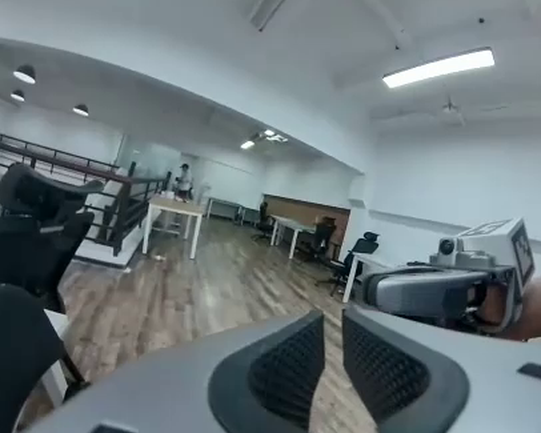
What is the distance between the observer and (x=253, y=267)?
355.0 cm

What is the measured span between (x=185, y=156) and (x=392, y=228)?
589.6 centimetres

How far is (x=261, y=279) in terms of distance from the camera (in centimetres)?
307.7

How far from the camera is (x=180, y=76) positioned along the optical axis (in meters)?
2.115

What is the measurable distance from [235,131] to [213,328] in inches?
229.05

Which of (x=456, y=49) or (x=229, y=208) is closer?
(x=456, y=49)

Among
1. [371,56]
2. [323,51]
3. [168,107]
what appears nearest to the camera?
[371,56]

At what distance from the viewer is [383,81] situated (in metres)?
2.295

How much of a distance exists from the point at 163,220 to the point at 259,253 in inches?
98.94

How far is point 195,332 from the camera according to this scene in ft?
5.132

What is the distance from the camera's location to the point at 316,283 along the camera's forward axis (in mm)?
3284

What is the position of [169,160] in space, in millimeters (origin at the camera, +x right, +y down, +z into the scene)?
(-3282, -1740, 6383)

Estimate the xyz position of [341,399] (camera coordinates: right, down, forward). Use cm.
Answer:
(38.4, 123.2, 101.1)

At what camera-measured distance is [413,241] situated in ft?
8.527

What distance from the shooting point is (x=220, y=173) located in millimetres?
6352

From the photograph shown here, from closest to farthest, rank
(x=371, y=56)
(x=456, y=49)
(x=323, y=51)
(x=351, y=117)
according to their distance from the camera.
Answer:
(x=456, y=49) → (x=371, y=56) → (x=323, y=51) → (x=351, y=117)

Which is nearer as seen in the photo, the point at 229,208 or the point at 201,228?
the point at 201,228

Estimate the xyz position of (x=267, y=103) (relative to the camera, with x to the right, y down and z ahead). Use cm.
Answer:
(-10.7, -153.7, 257.8)

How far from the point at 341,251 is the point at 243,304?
2.513 metres

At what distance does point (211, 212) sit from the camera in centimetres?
660.7

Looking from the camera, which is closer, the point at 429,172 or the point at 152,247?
the point at 429,172

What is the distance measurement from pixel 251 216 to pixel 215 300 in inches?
182.19

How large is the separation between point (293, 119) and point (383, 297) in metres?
3.043
